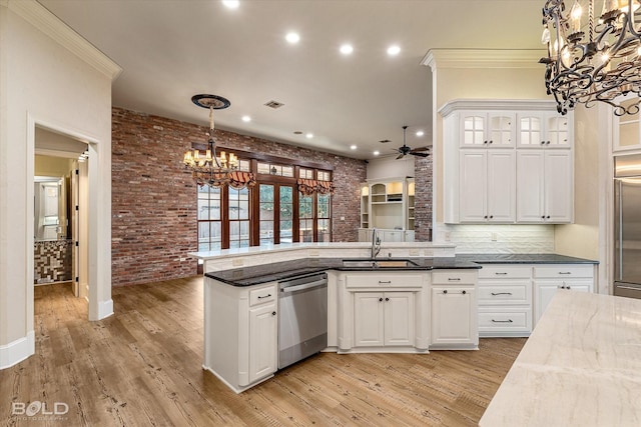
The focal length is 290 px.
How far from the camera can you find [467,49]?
11.6 ft

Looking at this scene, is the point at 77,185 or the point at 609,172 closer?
the point at 609,172

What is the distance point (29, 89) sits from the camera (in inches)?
112

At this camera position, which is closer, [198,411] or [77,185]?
[198,411]

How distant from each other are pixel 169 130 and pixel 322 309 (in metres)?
5.05

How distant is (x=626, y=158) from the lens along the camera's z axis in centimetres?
310

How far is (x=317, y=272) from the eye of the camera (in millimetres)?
2844

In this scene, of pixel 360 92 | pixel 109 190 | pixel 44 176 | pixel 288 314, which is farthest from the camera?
pixel 44 176

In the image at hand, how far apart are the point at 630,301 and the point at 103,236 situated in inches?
203

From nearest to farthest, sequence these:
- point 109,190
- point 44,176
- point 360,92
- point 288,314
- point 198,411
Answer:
point 198,411, point 288,314, point 109,190, point 360,92, point 44,176

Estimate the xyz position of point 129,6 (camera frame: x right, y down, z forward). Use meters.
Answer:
(-1.80, -1.96, 2.78)

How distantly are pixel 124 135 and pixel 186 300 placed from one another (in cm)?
325

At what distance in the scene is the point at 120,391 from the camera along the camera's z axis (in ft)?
7.64

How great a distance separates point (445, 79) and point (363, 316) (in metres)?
3.05

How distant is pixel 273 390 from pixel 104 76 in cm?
432

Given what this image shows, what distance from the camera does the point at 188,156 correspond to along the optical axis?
15.7 feet

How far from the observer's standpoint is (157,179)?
5762 mm

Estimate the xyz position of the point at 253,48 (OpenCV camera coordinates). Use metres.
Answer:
(-0.78, -1.94, 3.46)

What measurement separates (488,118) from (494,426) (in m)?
3.53

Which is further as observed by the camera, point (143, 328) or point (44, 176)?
point (44, 176)

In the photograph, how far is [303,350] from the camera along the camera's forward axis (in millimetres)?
2740

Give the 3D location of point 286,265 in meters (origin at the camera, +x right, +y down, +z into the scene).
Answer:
(-0.34, 0.53, 3.03)

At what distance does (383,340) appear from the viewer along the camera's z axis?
292 cm
